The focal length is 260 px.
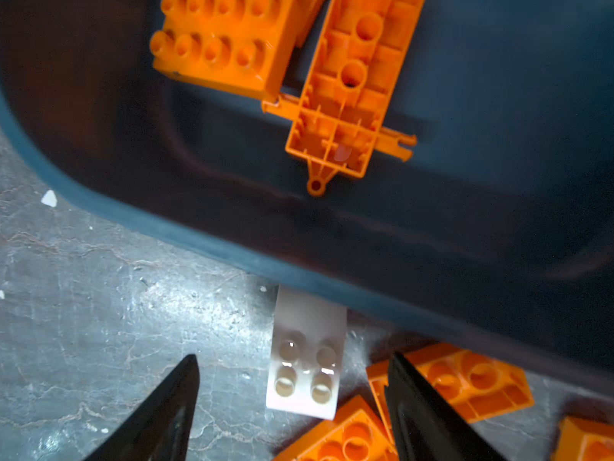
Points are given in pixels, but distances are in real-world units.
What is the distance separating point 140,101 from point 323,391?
0.15m

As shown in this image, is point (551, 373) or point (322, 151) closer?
point (551, 373)

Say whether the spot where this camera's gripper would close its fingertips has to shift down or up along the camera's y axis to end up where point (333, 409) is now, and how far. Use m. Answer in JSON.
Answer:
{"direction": "down", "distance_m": 0.026}

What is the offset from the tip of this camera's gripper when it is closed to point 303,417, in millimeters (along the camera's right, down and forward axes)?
(4, 44, 43)

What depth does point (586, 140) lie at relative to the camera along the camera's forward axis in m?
0.12

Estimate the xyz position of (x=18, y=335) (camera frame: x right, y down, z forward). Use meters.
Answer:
(-0.170, 0.058, 0.140)

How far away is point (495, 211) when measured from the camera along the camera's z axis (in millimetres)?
122

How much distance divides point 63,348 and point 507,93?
258 mm

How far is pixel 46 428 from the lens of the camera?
146 millimetres

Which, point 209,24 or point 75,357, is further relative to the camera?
point 75,357

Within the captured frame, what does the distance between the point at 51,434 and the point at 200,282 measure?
0.13m

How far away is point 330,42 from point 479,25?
0.07m

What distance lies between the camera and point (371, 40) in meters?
0.09

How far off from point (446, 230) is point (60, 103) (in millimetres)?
153

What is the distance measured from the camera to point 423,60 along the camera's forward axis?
0.12m

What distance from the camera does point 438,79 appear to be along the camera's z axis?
117 millimetres

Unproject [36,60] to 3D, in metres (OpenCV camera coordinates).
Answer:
(-0.080, -0.047, 0.069)

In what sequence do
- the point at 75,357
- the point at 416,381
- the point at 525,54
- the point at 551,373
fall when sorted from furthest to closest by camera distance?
the point at 75,357 > the point at 525,54 > the point at 416,381 > the point at 551,373

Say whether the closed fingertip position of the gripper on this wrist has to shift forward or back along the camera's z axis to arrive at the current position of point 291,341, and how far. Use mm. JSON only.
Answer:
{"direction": "forward", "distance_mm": 20}

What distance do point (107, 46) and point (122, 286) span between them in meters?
0.11

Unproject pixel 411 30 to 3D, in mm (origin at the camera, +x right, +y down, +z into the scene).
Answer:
(38, -68, 95)

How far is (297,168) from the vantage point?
12.2cm

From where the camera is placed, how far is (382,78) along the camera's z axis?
3.92 inches

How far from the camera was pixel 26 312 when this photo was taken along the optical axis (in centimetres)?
13.9

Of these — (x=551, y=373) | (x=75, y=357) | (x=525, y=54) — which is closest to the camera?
(x=551, y=373)

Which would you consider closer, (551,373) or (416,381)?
(551,373)

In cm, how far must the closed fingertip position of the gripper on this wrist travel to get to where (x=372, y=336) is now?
5.4
